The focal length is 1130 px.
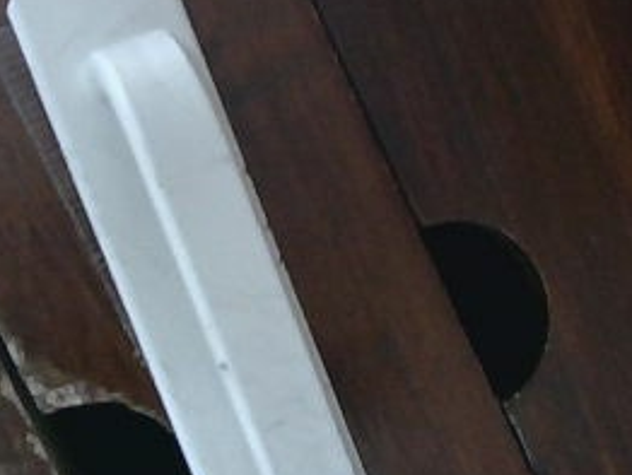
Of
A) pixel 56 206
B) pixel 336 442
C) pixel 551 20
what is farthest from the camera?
pixel 551 20

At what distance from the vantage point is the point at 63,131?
198 mm

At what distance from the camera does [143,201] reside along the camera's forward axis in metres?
0.192

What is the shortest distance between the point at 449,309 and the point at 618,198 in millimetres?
43

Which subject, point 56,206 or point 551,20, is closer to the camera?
point 56,206

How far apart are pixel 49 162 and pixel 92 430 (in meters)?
0.049

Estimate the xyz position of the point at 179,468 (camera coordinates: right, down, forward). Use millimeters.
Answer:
(-25, 43, 211)

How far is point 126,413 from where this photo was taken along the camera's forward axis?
20.9cm

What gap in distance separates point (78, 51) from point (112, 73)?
2.4cm

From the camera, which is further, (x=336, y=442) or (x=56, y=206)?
(x=56, y=206)

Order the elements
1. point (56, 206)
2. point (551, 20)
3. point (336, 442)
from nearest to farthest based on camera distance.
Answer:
1. point (336, 442)
2. point (56, 206)
3. point (551, 20)

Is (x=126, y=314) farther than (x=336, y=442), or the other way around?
(x=126, y=314)

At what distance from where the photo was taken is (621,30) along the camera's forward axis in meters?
0.230

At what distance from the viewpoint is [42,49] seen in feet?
0.649

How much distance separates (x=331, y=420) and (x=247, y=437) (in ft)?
0.073

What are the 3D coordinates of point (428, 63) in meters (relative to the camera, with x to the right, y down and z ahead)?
(0.022, -0.034, 0.221)

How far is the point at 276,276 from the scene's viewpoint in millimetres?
178

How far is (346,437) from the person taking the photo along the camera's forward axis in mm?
188

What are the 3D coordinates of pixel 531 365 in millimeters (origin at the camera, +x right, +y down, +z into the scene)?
(44, 26, 227)

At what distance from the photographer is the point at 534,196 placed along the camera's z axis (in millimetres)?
227

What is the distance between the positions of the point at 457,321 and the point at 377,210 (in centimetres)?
2.7

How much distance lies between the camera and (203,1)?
0.210 metres

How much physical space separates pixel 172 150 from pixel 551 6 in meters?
0.094
